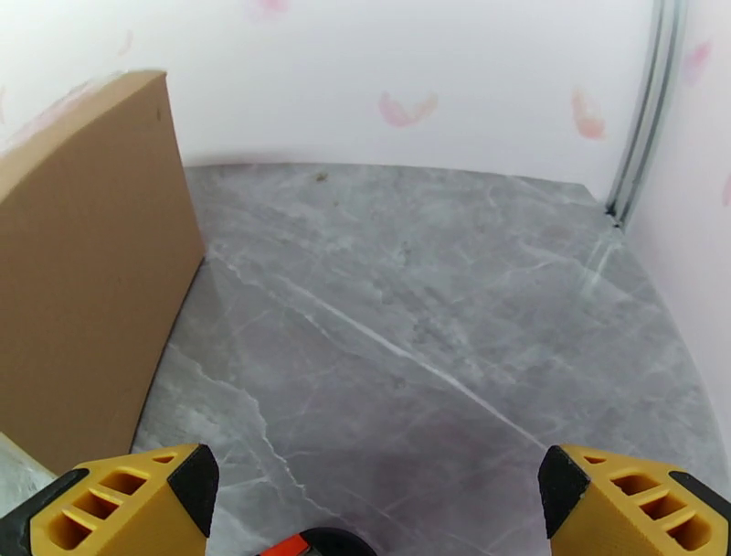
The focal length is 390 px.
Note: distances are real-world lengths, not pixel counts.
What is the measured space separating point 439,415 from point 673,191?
389 millimetres

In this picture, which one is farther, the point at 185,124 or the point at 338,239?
the point at 185,124

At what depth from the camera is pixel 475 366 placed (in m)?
0.246

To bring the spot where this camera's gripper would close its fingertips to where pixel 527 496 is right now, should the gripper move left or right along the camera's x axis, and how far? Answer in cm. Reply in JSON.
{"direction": "right", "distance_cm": 8.2}

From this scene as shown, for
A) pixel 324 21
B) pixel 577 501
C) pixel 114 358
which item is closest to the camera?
pixel 577 501

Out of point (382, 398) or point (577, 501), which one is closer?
point (577, 501)

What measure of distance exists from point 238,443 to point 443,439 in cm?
11.9

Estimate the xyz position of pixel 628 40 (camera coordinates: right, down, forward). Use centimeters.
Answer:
(30.5, -29.0, 31.4)

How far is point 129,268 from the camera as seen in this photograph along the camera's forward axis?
19.2cm

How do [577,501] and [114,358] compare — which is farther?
[114,358]

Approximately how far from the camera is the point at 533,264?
0.326 m

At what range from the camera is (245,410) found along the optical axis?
0.214m

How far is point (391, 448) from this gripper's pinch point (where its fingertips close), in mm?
120

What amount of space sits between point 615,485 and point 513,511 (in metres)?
0.132

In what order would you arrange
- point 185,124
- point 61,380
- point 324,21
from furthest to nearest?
point 185,124
point 324,21
point 61,380

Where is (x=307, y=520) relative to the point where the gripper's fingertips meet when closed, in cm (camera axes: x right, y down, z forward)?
(-3.8, 7.5, 7.7)

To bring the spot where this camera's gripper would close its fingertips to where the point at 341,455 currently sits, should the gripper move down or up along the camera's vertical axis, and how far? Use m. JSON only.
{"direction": "down", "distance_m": 0.048}

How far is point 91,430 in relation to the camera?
145mm

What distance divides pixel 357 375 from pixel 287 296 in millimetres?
87

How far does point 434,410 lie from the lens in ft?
0.723

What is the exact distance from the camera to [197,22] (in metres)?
0.326

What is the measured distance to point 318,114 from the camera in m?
0.412

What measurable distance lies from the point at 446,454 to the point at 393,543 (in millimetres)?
61

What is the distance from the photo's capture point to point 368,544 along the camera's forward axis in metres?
0.159

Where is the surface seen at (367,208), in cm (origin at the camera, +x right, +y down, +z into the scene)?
(-1.0, -7.0, 37.9)

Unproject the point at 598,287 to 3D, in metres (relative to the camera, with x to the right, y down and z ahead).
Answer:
(0.200, 0.007, 0.308)

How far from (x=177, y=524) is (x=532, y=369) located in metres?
0.234
